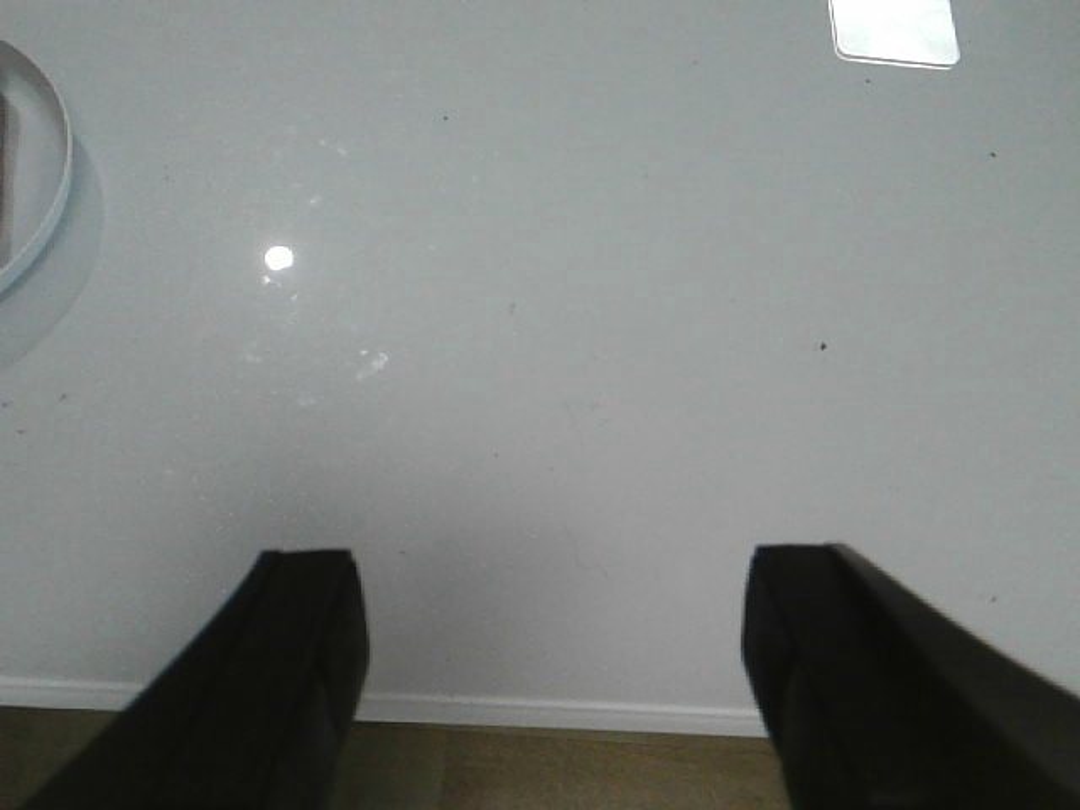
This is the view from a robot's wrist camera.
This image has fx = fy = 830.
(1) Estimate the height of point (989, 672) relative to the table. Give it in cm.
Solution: It's 26.7 cm up.
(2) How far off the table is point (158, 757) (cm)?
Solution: Its height is 26.4 cm.
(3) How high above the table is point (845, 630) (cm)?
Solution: It's 25.5 cm up.
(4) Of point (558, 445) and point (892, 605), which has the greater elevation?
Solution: Point (892, 605) is higher.
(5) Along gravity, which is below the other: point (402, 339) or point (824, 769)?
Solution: Point (402, 339) is lower.
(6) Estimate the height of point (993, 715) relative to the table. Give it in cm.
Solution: It's 27.2 cm up.
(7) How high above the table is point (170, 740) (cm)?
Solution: Its height is 26.2 cm.
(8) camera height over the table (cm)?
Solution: The camera is at 34.7 cm.
